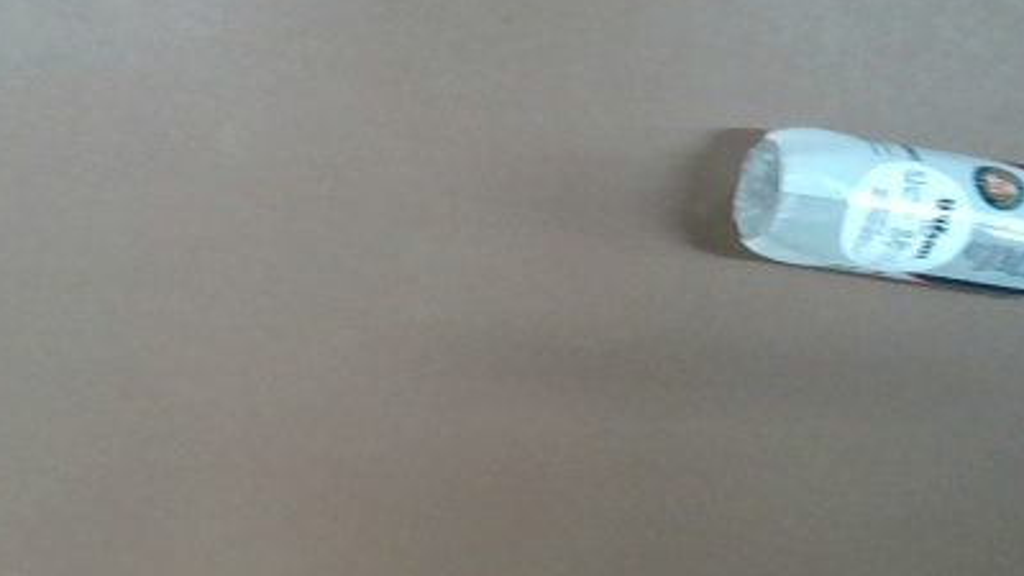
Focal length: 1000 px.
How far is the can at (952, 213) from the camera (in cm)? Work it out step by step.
Real size: about 7.1 cm
Edges: (940, 286), (962, 157)
Size in the image = sqrt((962 - 940)^2 + (286 - 157)^2) = 131 px
Depth = focal length * real size / size in the image = 1000 * 7.1 / 131 = 54.2 cm
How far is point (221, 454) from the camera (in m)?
0.62
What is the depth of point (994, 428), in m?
0.64
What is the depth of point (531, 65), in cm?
57.4
